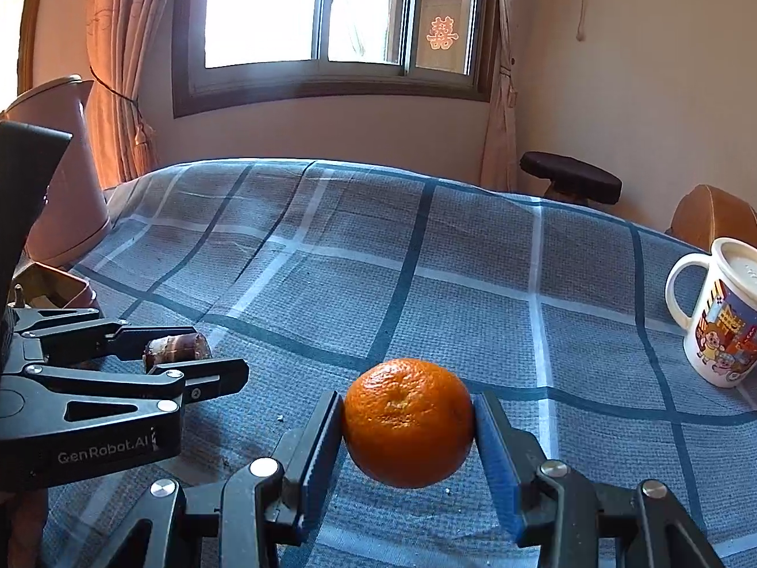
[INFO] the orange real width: 4.2 centimetres
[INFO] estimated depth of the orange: 10.3 centimetres
